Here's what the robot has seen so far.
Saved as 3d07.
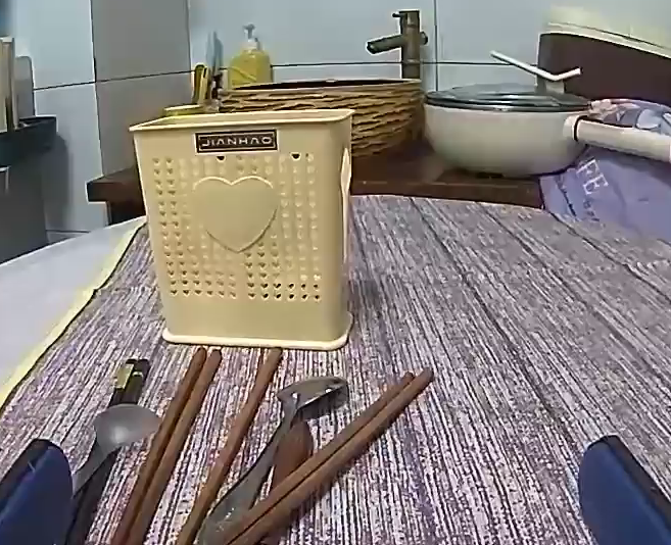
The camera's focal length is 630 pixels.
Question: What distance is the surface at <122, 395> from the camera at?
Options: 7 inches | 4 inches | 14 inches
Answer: 14 inches

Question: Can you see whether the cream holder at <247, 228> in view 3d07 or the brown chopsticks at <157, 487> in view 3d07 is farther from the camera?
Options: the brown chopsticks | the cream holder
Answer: the cream holder

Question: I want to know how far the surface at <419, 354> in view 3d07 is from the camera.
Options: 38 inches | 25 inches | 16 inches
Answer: 16 inches

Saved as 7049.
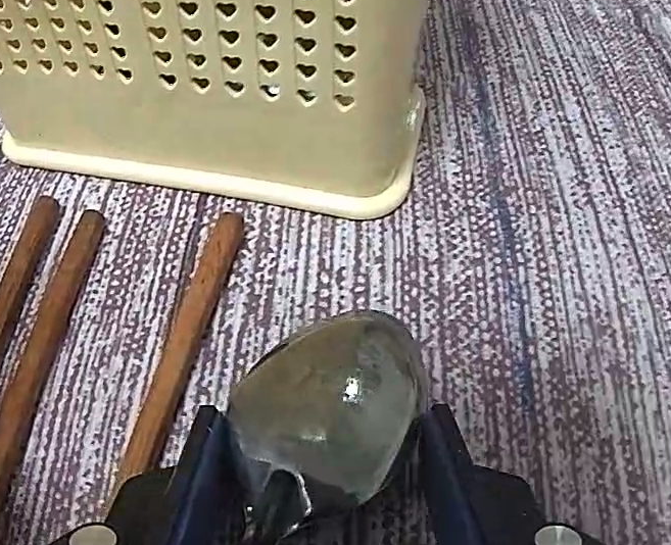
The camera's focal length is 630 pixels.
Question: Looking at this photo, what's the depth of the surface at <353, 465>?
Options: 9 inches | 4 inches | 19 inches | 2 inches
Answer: 4 inches

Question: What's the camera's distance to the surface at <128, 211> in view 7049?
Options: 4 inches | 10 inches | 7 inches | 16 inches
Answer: 7 inches

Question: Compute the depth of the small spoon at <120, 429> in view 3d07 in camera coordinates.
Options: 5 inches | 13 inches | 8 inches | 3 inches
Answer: 13 inches

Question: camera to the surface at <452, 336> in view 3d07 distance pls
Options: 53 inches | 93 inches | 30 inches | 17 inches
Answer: 17 inches

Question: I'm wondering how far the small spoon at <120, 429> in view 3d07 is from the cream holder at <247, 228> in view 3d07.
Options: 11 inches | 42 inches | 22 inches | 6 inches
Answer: 6 inches

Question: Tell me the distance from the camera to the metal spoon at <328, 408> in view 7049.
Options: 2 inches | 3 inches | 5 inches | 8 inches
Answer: 5 inches

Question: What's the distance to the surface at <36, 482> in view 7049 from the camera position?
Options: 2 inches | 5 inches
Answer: 5 inches

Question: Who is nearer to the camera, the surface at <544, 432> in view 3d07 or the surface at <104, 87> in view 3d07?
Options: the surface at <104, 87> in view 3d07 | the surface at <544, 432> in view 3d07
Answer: the surface at <544, 432> in view 3d07

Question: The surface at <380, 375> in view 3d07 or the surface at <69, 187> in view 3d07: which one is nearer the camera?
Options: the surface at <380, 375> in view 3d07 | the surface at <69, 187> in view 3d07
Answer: the surface at <380, 375> in view 3d07

